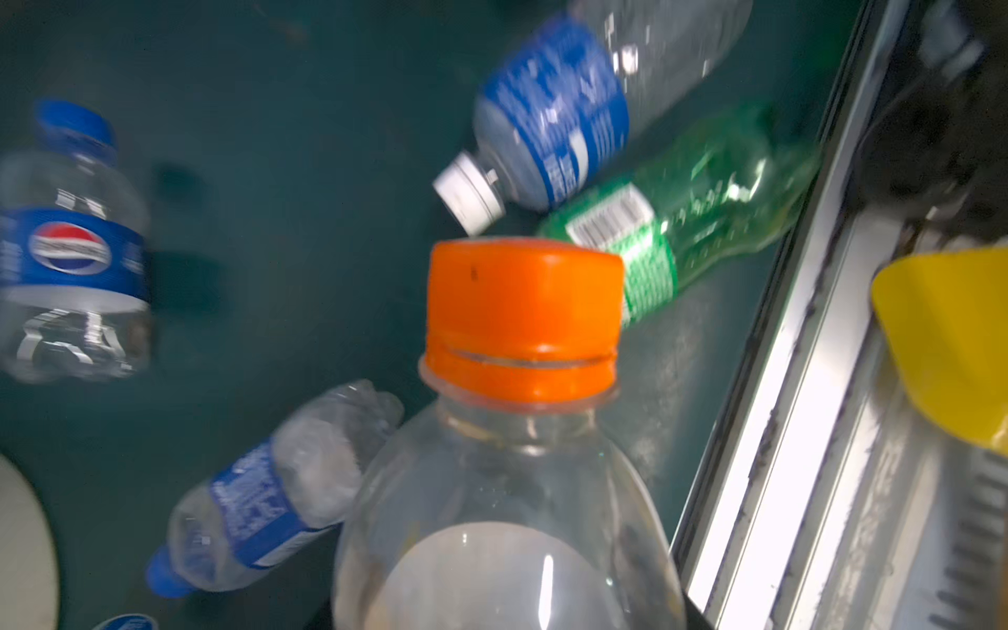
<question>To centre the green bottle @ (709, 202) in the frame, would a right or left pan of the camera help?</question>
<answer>right</answer>
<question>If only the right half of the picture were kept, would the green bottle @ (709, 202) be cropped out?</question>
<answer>no</answer>
